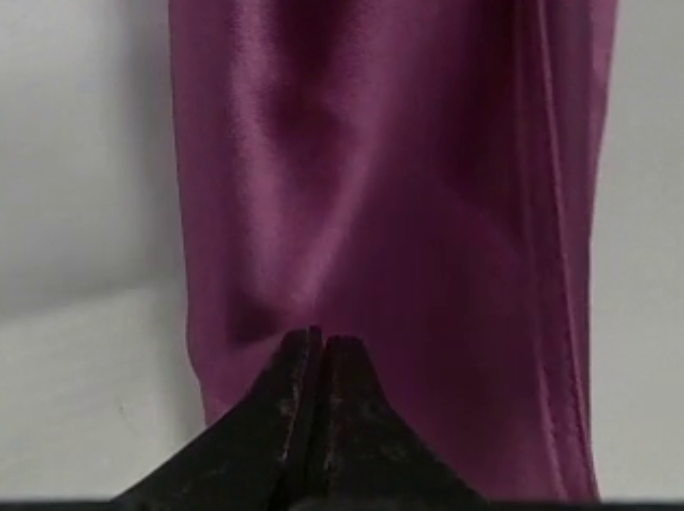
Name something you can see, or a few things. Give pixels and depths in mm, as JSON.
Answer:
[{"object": "napkin", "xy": [395, 95], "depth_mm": 157}]

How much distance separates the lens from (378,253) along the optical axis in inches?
6.67

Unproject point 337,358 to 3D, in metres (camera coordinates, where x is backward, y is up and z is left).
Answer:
(-0.127, -0.016, 0.001)

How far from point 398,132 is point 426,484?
91 millimetres

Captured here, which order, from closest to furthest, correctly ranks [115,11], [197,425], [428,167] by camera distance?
1. [115,11]
2. [428,167]
3. [197,425]

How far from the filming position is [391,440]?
0.095 metres

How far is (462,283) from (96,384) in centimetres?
7.8

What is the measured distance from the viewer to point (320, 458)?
0.302 ft

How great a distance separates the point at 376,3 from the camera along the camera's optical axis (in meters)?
0.149

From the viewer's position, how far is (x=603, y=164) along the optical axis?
0.630 feet

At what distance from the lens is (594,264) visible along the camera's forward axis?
0.678 ft

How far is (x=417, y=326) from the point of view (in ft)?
0.585

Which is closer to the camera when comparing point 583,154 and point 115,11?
point 115,11

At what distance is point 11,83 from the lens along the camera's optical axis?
0.140 m

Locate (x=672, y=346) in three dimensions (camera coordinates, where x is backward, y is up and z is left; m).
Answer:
(-0.233, -0.025, -0.092)

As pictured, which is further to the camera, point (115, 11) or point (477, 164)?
point (477, 164)

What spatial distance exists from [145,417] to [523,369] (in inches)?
3.24

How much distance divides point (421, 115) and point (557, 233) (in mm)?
38
